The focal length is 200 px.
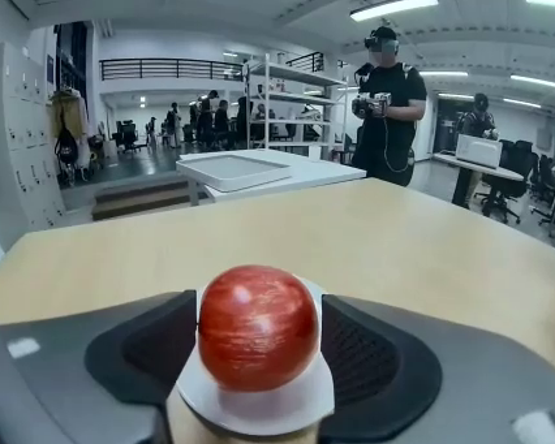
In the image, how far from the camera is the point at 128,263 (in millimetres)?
225

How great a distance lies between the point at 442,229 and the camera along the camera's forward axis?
320mm

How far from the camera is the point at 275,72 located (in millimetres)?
2596

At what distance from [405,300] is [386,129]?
4.138ft

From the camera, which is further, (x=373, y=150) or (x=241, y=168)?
(x=373, y=150)

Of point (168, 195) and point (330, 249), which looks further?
point (168, 195)

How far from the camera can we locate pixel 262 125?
319.5cm

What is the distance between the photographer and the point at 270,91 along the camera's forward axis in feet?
8.174

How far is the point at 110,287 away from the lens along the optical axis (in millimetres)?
185

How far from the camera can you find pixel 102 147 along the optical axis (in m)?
4.179

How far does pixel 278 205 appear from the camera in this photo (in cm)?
41.5

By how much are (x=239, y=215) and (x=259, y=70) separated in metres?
3.222

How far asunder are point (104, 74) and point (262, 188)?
8.734 m

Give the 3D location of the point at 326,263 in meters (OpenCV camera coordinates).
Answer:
(0.063, 0.054, 0.251)

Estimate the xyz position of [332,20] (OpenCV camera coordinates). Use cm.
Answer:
(103.0, -335.0, 228.2)

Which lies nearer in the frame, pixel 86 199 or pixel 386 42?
pixel 386 42

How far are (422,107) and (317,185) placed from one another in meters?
1.005
